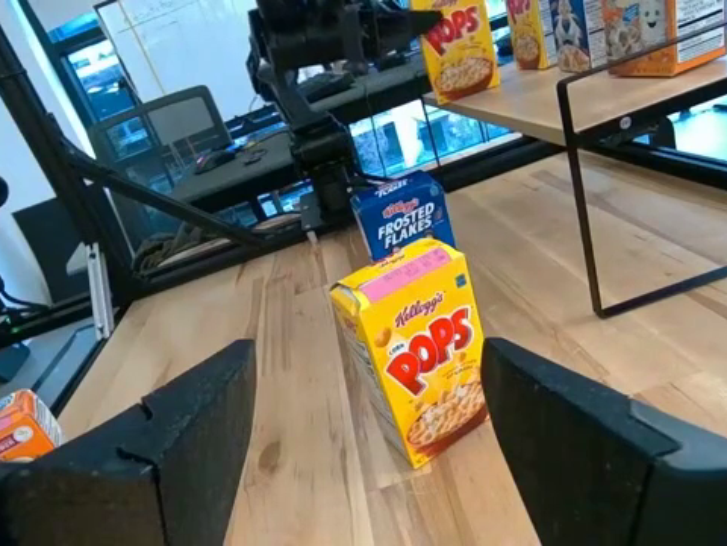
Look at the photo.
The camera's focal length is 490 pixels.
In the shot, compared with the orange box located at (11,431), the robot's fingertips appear higher.
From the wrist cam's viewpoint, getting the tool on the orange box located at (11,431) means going down.
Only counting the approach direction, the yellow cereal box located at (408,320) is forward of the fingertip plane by 0.153 m.
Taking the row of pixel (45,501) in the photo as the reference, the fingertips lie above it.
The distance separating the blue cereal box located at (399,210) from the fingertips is 0.320 m.
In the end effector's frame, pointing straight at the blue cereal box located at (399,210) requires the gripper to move down.
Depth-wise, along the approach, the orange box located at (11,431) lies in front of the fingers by 0.133 m.
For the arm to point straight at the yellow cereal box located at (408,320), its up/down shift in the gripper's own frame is 0.065 m down.
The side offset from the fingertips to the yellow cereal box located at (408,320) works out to 0.033 m right.
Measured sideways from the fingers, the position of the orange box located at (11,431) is 0.193 m left.
